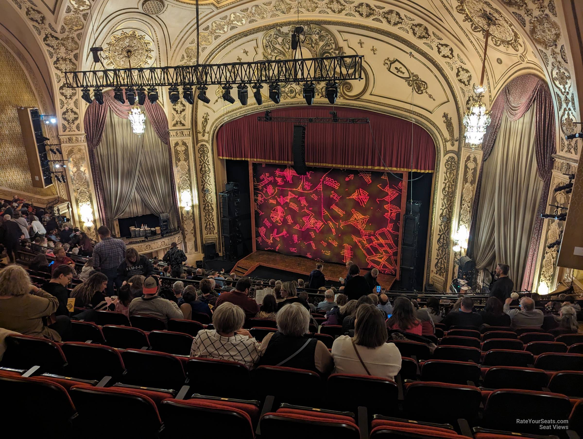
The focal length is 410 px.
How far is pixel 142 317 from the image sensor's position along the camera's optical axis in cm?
391

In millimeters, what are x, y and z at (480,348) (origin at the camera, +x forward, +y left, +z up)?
(4109, -1874, -1286)

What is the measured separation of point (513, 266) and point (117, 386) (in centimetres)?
771

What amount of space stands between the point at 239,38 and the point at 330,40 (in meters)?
2.48

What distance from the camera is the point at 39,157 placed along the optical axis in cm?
1091

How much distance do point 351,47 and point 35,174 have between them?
29.4 ft

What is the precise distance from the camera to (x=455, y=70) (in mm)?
9539

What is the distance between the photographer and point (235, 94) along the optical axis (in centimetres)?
1293

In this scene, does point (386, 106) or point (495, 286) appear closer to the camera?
point (495, 286)

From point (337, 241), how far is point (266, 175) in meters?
3.25

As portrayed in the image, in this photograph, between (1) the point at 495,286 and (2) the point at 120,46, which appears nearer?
(1) the point at 495,286

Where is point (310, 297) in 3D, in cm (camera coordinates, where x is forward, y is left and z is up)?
(725, -33, -136)

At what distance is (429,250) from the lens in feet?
38.0

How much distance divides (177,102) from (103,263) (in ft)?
24.0

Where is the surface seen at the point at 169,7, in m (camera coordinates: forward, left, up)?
(9.86, 2.92, 5.06)

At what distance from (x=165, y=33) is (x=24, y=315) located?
951 cm

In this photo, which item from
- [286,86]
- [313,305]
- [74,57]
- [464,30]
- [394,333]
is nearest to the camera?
[394,333]

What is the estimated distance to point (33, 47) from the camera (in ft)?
33.3

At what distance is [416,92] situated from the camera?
10523mm

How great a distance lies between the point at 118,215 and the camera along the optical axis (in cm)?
1271

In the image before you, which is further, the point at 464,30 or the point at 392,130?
the point at 392,130

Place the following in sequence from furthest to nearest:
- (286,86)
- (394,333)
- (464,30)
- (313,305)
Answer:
(286,86) > (464,30) > (313,305) > (394,333)

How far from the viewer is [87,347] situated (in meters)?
2.95
